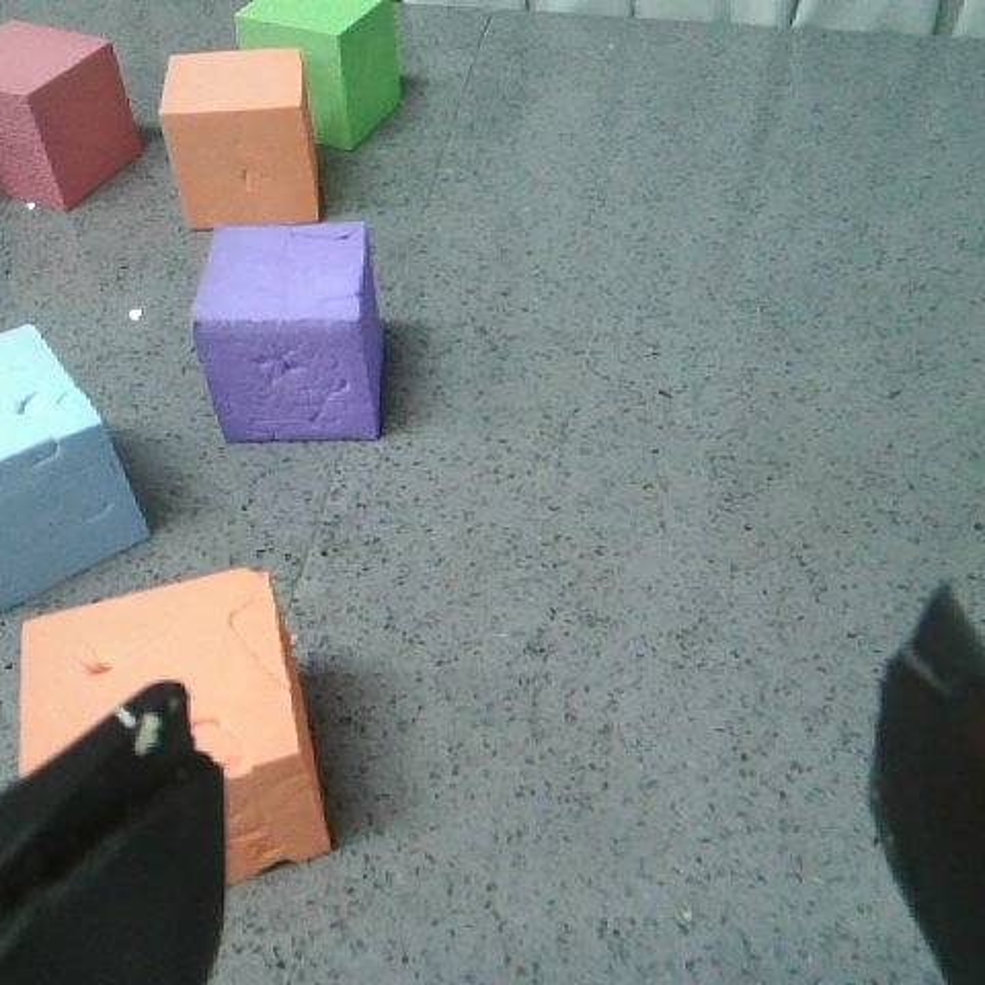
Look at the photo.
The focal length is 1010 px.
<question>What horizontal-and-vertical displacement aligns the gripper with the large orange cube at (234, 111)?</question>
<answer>Left: 13.1 centimetres, then up: 6.1 centimetres</answer>
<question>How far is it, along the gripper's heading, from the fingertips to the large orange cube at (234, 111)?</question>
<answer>37.6 centimetres</answer>
